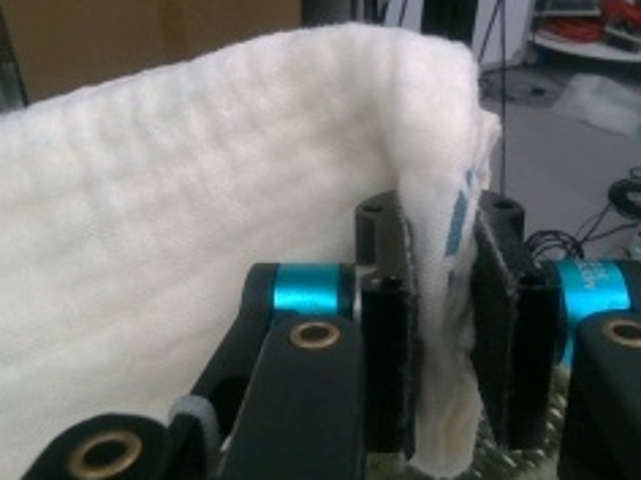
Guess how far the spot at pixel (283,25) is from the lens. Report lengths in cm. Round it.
166

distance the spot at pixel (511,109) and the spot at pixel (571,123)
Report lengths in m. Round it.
0.23

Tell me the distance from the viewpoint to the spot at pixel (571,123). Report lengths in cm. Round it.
209

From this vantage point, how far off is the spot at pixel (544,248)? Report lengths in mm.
1483

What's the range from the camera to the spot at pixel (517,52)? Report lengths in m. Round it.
2.18

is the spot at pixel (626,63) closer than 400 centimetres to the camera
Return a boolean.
true

